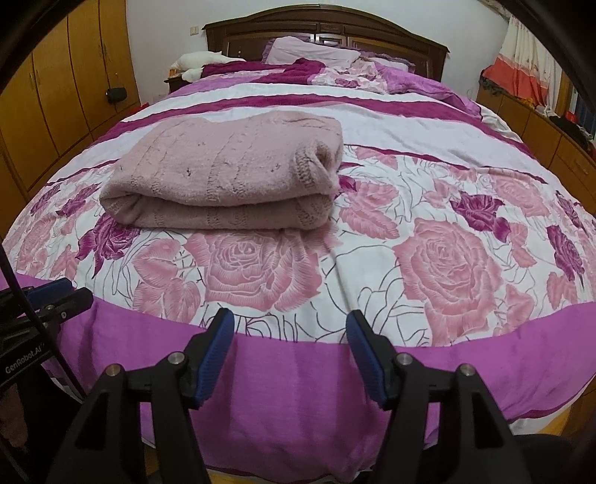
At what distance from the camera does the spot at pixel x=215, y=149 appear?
about 0.18 m
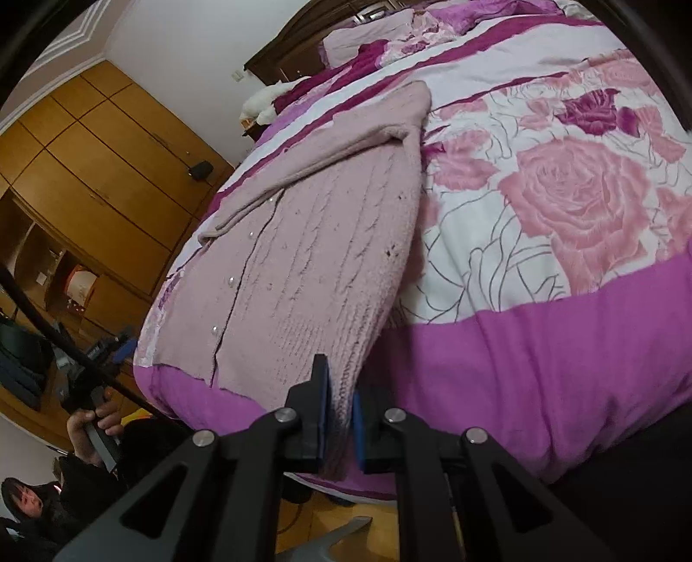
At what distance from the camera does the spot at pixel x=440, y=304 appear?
about 0.13 m
